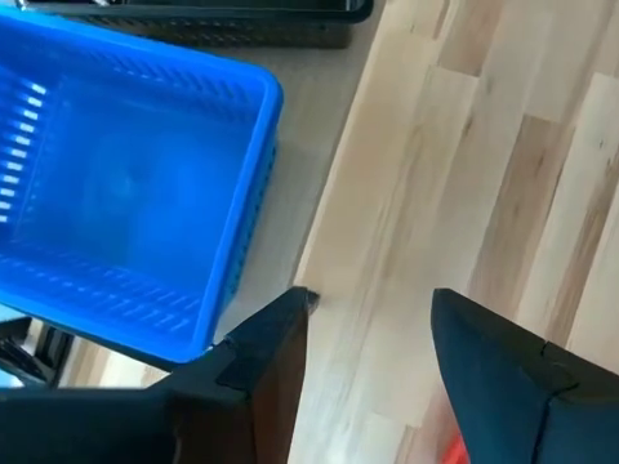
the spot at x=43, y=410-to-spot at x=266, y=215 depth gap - 186 millimeters
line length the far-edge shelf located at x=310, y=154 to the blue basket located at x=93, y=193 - 115 millimeters
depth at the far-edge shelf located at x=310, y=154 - 219 millimeters
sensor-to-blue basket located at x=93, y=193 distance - 226 millimeters
